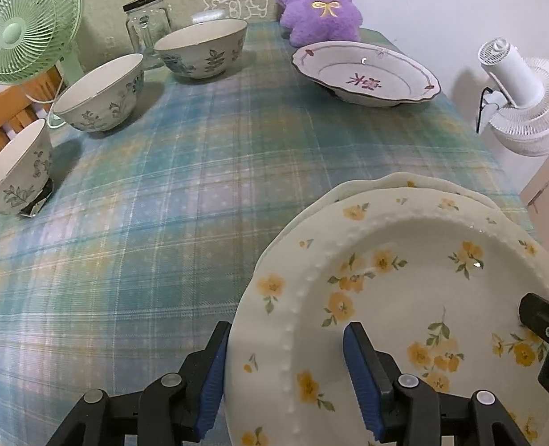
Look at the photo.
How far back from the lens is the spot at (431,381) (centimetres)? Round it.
10
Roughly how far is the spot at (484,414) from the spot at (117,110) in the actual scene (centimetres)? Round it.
36
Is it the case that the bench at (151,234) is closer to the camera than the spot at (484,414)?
No.
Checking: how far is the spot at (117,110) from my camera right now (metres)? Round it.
0.25
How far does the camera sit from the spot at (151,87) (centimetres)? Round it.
35
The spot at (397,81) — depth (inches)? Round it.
12
